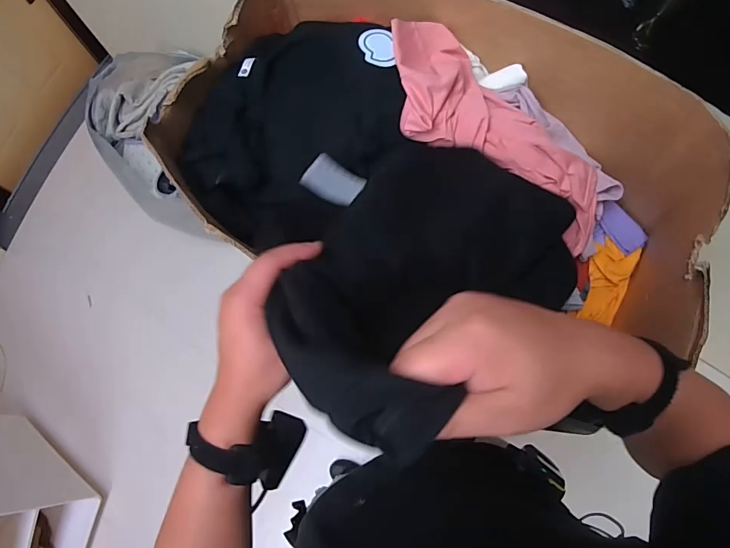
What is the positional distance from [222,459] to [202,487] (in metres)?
0.029

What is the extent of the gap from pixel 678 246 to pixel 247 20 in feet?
2.869

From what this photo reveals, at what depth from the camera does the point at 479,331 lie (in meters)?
0.207

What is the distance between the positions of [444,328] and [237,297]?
180 mm

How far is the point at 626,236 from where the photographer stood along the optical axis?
78.5cm

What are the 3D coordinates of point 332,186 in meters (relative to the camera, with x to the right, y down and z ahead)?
(-0.041, -0.110, 0.587)

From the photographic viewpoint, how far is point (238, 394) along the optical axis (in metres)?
0.333

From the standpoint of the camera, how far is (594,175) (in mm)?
677

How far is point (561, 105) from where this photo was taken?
0.717 meters

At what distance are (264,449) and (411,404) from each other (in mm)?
225

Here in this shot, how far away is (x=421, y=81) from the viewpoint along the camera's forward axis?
61.1 centimetres

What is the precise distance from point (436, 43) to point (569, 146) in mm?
281

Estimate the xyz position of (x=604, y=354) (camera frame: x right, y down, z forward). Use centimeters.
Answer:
(12.5, 4.2, 22.1)

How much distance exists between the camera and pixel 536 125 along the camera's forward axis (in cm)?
65.1

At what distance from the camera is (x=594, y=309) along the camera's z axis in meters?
0.796

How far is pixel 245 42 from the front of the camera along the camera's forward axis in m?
0.738

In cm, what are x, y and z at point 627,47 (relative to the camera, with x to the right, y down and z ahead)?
(34.1, -31.2, 50.6)

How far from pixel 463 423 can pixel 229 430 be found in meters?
0.202
